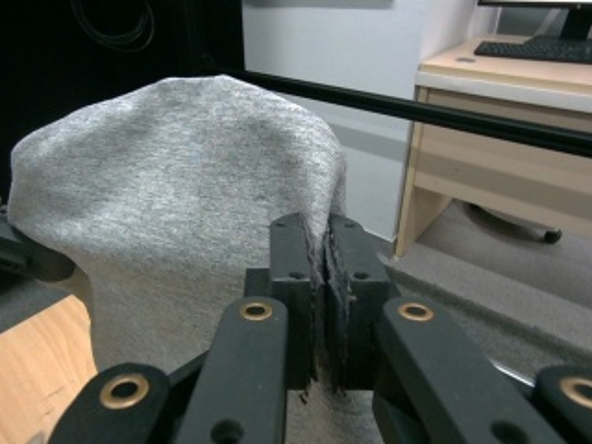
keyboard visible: Yes
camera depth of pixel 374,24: 123.2cm
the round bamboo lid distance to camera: Round bamboo lid not visible
